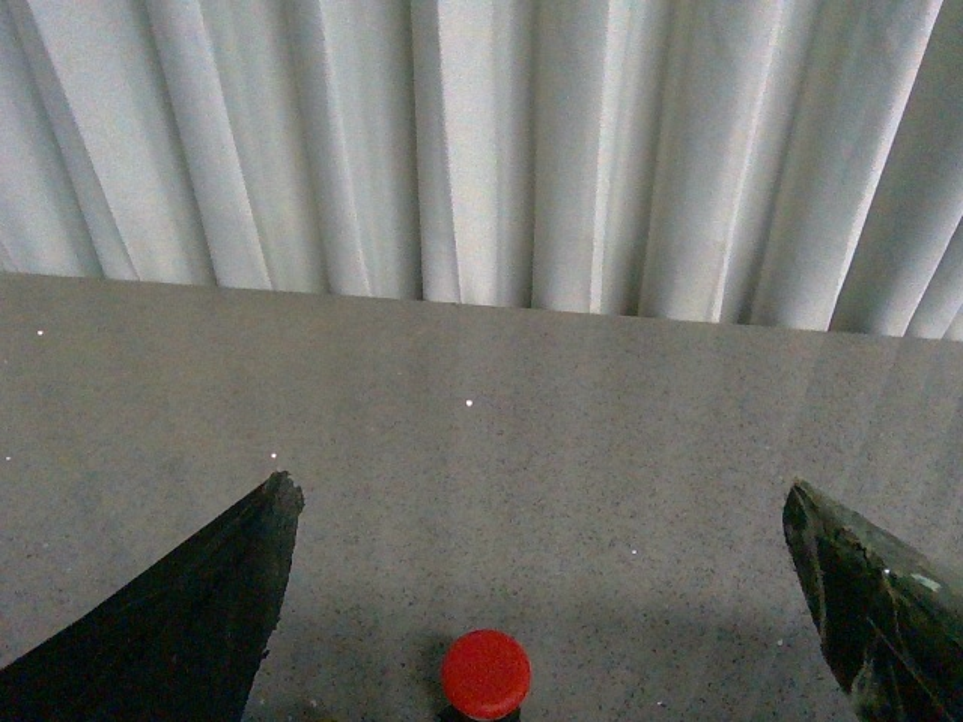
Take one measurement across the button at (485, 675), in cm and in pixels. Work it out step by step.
True size ≈ 3.8 cm
Opposite edges: (440, 675), (530, 675)
Size in pixels = 530 − 440 = 90 px
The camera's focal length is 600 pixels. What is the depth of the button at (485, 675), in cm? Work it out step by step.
Depth = focal length × true size / size in pixels = 600 × 3.8 / 90 = 25.3 cm
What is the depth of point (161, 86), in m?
0.639
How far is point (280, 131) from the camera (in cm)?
64.3
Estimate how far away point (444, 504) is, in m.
0.438
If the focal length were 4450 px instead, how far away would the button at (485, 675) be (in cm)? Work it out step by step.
Depth = focal length × true size / size in pixels = 4450 × 3.8 / 90 = 187.9 cm
